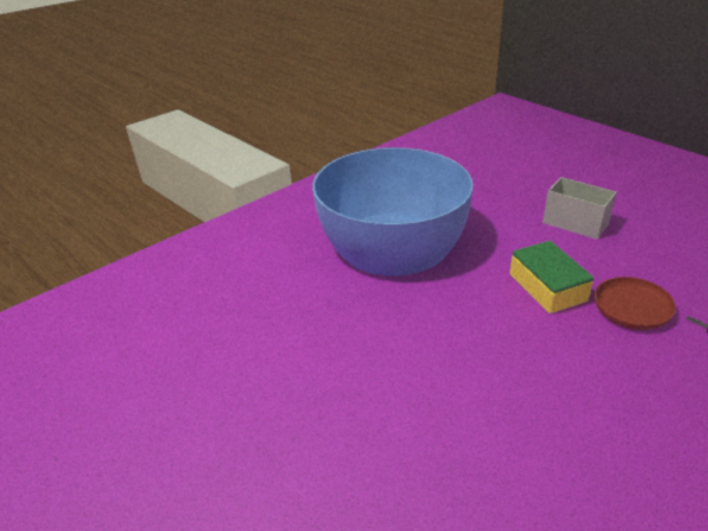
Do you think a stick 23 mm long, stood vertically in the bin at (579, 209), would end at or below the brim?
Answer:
yes
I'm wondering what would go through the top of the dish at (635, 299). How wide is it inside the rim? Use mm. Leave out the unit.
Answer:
89
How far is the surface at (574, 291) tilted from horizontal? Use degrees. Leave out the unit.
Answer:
88
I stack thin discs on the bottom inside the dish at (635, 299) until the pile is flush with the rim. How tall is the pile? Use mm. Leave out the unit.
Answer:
11
